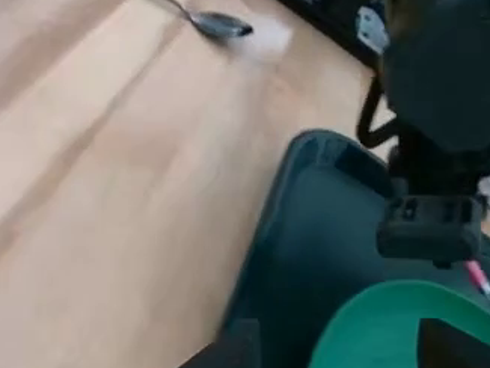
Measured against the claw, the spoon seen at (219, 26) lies left.
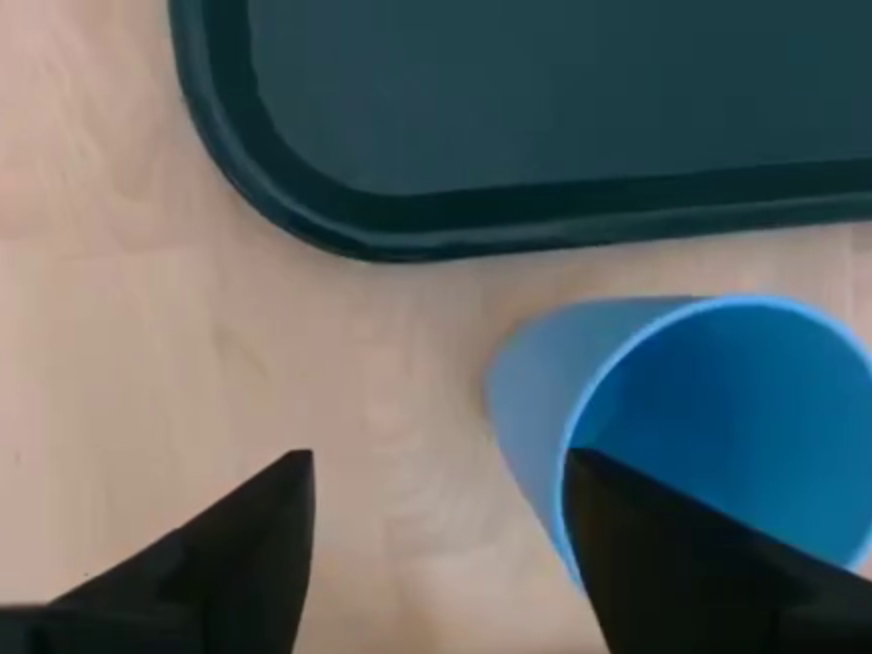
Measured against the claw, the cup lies right.
